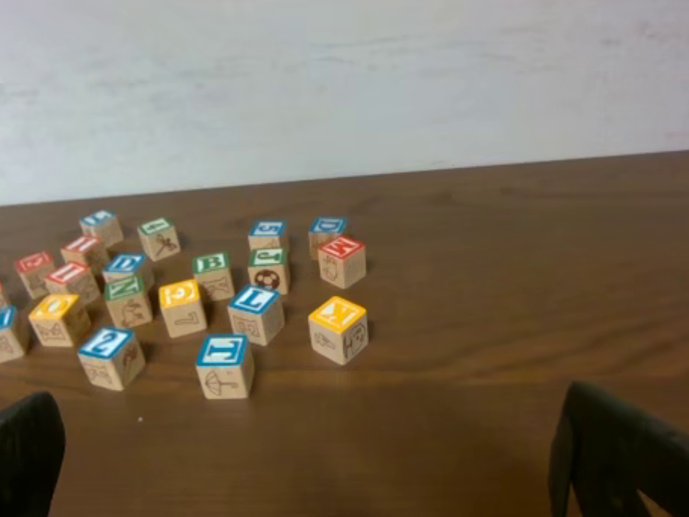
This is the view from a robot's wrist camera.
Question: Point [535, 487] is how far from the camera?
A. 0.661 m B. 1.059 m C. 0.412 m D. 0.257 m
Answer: D.

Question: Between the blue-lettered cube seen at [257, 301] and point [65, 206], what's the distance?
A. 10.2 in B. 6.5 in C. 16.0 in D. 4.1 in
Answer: C.

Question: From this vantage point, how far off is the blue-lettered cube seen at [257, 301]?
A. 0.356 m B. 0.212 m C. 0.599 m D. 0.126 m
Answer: A.

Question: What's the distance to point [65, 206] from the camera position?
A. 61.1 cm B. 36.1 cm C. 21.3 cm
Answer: A.

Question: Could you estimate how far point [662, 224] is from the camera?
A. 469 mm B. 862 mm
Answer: A.

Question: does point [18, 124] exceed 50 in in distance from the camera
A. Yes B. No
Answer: B.

